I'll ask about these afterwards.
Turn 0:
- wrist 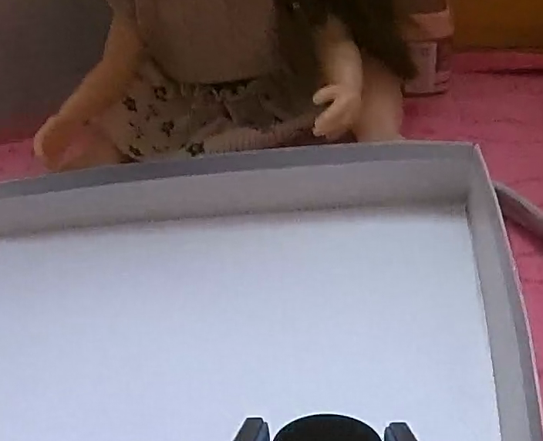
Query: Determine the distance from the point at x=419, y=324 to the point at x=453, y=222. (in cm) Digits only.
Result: 5.9
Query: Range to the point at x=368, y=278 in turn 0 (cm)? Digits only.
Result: 23.8
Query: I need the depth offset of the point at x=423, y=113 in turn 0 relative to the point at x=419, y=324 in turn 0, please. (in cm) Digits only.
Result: 11.1
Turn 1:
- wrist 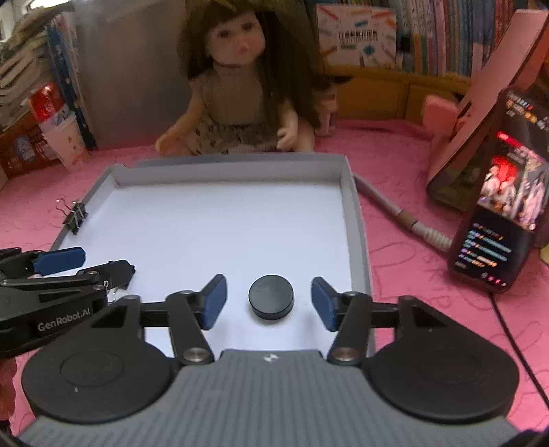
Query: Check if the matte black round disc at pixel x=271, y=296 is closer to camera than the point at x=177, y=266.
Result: yes
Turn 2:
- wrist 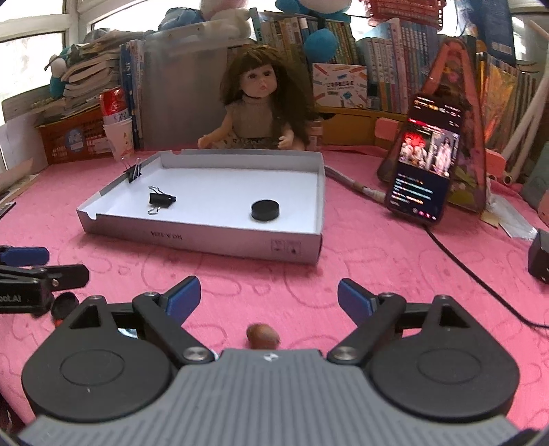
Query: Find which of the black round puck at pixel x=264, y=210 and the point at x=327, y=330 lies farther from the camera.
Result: black round puck at pixel x=264, y=210
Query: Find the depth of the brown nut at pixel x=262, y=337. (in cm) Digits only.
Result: 15.7
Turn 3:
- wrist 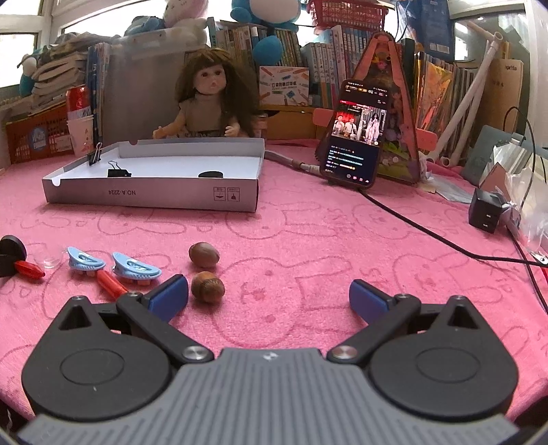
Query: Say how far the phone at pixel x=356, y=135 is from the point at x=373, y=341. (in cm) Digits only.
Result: 33.1
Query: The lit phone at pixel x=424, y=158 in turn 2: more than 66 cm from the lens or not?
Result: no
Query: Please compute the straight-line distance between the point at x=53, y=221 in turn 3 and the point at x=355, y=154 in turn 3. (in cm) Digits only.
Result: 40.2
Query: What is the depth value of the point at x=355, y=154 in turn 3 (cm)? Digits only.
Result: 33.8
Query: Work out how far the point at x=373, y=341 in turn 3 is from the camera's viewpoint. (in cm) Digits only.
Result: 6.1
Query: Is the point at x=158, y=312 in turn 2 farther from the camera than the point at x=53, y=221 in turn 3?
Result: no
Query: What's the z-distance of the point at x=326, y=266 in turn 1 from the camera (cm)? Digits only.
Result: 20.7
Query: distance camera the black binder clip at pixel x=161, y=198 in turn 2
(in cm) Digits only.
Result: 32.6
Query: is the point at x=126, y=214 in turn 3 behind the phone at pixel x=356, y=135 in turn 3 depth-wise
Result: no
